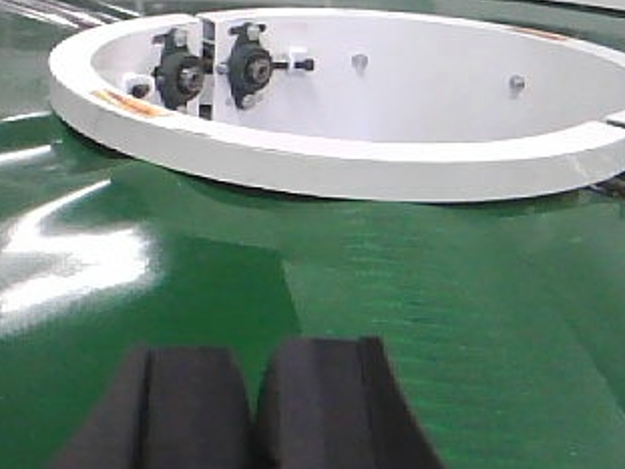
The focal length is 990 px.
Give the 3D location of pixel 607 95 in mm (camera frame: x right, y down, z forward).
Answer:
(305, -144, 1031)

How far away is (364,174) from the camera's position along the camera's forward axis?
0.680 m

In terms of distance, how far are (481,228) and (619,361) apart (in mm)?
169

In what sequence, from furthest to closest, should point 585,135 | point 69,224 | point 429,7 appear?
1. point 429,7
2. point 585,135
3. point 69,224

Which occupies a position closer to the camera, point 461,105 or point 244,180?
point 244,180

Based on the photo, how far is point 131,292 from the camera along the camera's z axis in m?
0.541

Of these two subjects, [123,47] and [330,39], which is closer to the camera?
[123,47]

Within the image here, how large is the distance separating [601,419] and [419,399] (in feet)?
0.269

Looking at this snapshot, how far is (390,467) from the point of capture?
0.096 m

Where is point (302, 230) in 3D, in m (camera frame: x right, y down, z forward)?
(-0.006, -0.003, 0.641)

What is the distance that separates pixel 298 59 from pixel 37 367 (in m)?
0.771

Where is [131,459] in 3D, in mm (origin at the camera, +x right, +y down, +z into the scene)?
(-18, 22, 98)

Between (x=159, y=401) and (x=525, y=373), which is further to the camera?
(x=525, y=373)

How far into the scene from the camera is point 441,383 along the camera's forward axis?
1.588ft

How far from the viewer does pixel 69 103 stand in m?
0.778

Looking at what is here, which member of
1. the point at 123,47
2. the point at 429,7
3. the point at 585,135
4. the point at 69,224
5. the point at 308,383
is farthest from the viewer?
the point at 429,7

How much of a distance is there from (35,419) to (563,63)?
2.720ft

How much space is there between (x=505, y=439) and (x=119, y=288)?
22.1 cm

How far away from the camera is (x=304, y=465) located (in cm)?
9.4

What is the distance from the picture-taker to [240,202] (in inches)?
26.66

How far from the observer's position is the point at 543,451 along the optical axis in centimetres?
44.0

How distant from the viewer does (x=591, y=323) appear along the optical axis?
0.558 metres

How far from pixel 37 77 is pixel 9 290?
0.480 m
